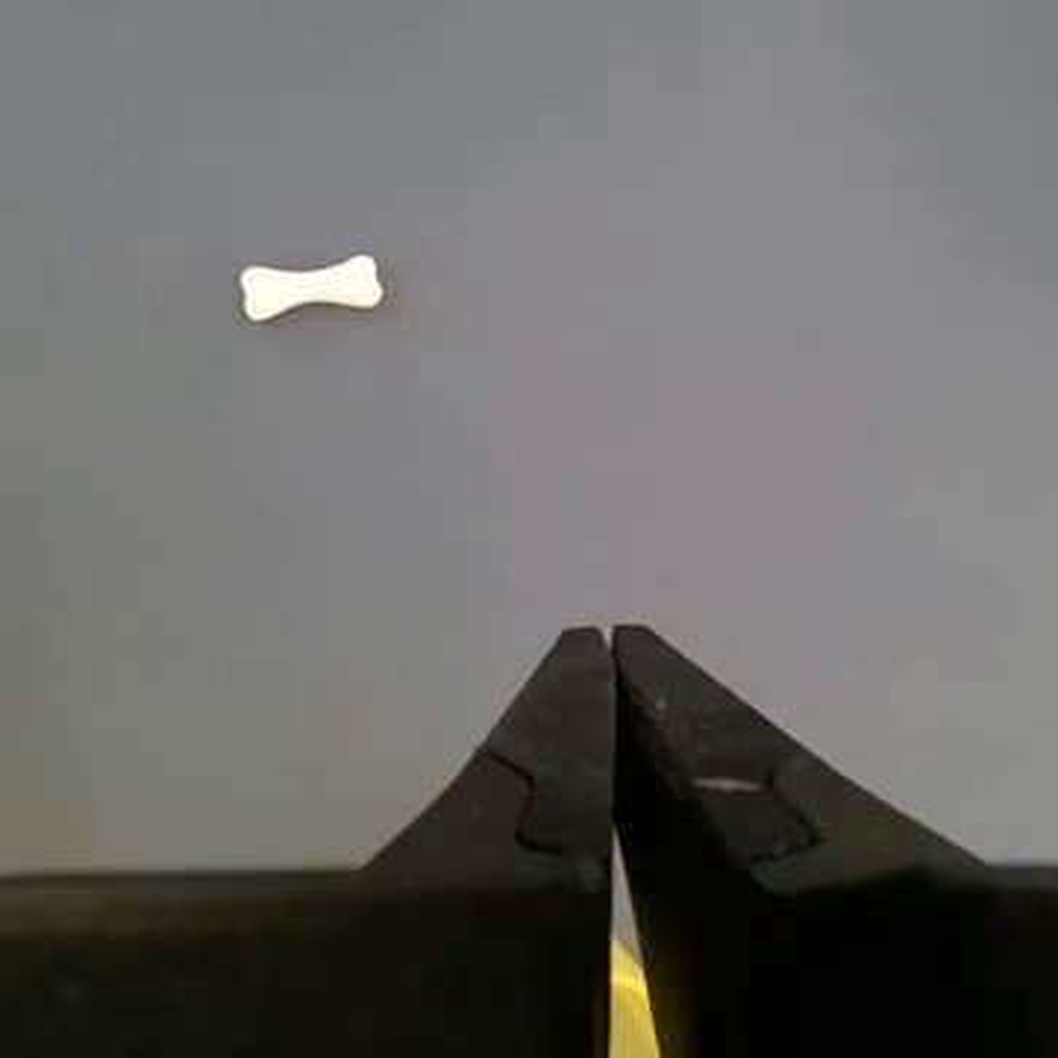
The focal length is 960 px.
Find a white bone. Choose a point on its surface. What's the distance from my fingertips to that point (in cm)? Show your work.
Where the fingertips would meet: pixel (605, 692), depth ≈ 10.9 cm
White bone: pixel (342, 283), depth ≈ 17.8 cm
Ahead = object depth - fingertip depth = 17.8 - 10.9 = 6.9 cm
Right of the fingertips ≈ -4.2 cm
Down from the fingertips ≈ -6.4 cm
Straight-line distance = √(ahead² + right² + down²) = √(6.9² + (-4.2)² + (-6.4)²) = 10.3 cm
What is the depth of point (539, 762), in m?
0.073
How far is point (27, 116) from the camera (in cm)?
16.6
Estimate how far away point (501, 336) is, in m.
0.189
